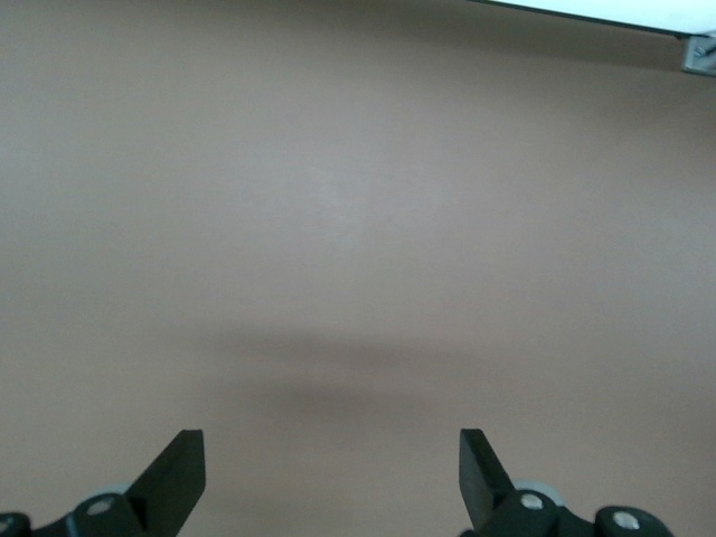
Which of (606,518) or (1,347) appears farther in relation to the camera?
(1,347)

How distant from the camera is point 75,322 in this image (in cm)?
52.8

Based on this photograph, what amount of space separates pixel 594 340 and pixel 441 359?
202mm

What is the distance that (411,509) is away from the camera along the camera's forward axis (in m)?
0.570

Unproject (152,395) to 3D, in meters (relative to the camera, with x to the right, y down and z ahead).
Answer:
(-0.262, 0.154, 0.542)

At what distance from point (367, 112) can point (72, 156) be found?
1.169 ft

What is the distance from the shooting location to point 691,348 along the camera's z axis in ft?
1.842

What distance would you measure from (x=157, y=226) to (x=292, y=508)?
0.400m

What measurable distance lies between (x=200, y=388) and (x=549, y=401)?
449 mm

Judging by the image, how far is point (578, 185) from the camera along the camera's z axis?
1.787 feet

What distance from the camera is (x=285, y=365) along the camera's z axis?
54.5cm

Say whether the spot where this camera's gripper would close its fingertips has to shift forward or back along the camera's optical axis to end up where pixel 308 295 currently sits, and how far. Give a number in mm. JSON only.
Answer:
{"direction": "forward", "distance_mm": 375}

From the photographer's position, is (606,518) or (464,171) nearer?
(606,518)

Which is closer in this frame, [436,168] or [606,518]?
[606,518]

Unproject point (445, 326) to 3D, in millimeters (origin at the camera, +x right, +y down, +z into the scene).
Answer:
(107, 67, 550)

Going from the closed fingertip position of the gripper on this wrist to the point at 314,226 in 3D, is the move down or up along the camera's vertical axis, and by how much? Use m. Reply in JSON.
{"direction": "up", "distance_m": 0.120}

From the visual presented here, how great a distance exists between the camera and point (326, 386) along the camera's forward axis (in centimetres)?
55.0

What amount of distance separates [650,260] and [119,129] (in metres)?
0.680

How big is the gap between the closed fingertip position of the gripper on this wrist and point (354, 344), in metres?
0.384

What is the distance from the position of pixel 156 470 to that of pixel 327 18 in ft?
1.773

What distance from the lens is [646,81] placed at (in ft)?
1.780

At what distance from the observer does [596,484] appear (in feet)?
1.872

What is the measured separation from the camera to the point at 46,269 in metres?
0.520

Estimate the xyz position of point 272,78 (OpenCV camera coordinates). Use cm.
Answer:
(-10.7, -23.4, 51.9)

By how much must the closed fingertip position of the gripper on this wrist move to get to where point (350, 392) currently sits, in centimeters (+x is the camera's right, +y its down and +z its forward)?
(-0.3, 8.9, 38.8)
